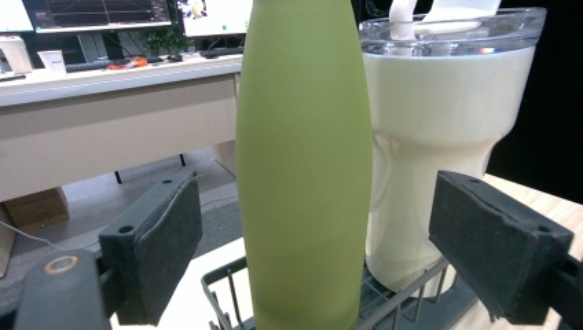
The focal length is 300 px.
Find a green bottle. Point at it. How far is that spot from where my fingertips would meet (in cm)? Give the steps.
Where the fingertips would meet: at (316, 185), depth ~ 11.4 cm
Green bottle: at (304, 132), depth ~ 11.2 cm
Forward = object depth - fingertip depth = 11.2 - 11.4 = -0.2 cm
Right of the fingertips ~ -0.5 cm
Down from the fingertips ~ -2.0 cm
Total distance = sqrt(forward**2 + right**2 + down**2) = sqrt((-0.2)**2 + (-0.5)**2 + (-2.0)**2) = 2.1 cm
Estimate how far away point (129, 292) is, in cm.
6.7
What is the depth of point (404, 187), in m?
0.201
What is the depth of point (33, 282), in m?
0.055
